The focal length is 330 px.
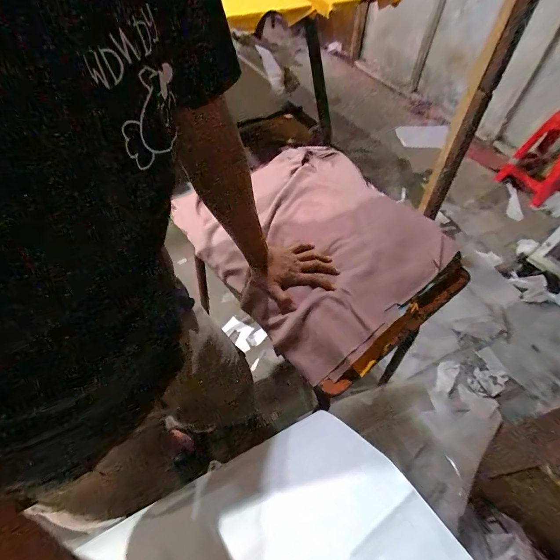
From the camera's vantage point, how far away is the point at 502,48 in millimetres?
1129

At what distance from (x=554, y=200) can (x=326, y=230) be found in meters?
1.98

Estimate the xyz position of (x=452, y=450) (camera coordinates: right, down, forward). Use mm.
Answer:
(617, 609, 1180)

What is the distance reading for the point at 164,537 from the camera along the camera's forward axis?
38.1 centimetres

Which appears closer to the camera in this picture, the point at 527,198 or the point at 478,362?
the point at 478,362

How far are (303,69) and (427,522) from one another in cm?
240.0

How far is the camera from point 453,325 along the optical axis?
1512 millimetres

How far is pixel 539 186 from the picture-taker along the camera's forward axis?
2123 millimetres

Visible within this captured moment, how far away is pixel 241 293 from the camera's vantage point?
2.219 feet

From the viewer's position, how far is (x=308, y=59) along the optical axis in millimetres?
2091

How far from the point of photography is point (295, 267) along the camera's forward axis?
68.0 cm

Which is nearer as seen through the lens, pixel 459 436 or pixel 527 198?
pixel 459 436

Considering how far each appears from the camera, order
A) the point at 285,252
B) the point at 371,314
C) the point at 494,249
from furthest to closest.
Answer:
the point at 494,249 → the point at 285,252 → the point at 371,314

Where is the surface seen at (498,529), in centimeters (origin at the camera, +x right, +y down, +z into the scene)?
(71.5, 81.4, 108.0)

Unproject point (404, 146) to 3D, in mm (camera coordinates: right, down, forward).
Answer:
(954, -1025, 2527)

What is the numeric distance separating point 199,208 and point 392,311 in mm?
467

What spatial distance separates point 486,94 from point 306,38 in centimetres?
129.5

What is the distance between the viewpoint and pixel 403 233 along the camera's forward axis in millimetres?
804

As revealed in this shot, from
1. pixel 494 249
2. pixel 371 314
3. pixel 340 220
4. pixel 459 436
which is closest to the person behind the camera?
pixel 371 314

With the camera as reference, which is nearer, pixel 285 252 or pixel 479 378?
pixel 285 252

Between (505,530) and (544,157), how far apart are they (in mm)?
2069

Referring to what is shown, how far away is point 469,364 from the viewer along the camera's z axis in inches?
56.08

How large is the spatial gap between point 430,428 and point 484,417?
263 millimetres
